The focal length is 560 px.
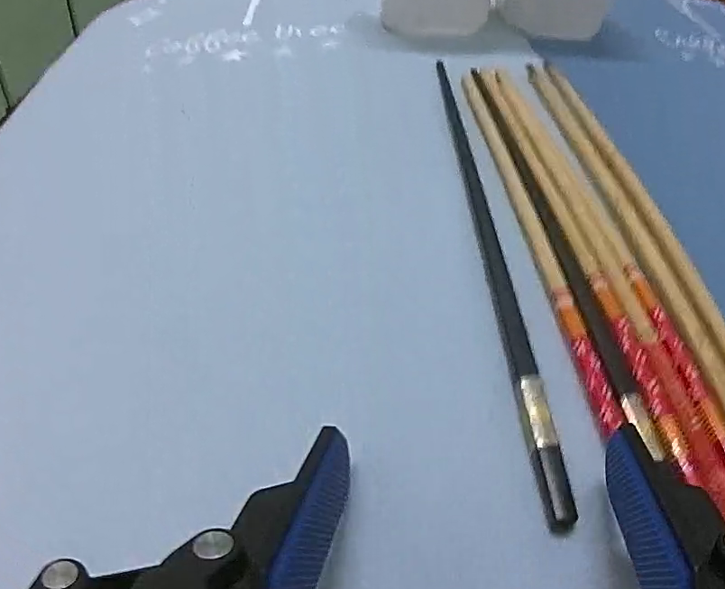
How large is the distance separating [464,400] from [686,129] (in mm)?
191

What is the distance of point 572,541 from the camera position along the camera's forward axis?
11.3 cm

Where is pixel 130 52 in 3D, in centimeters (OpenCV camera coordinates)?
(-15.8, -15.3, 31.5)

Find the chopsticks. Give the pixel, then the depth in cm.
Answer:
[596, 256], 16.9 cm

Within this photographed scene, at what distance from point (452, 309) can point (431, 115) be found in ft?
0.369

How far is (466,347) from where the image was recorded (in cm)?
15.4

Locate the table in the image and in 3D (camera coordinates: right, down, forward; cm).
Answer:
[114, 256], at (-9.2, -1.3, 18.9)

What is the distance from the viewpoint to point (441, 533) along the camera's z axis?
11.9 cm

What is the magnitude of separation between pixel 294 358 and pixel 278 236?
0.051m

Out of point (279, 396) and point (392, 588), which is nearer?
point (392, 588)

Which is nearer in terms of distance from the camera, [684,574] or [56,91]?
[684,574]

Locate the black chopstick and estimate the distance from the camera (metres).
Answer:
[501,293], 0.162 metres

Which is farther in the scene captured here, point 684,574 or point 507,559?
point 507,559

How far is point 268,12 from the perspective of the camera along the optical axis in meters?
0.338

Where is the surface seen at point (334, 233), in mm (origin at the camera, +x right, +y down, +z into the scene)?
(-10, -21, 188)

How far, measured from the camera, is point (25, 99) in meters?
0.292

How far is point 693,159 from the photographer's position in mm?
212

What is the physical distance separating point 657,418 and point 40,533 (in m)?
0.170

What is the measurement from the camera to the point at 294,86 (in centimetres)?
26.2

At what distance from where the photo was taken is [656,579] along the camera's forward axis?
0.074 meters
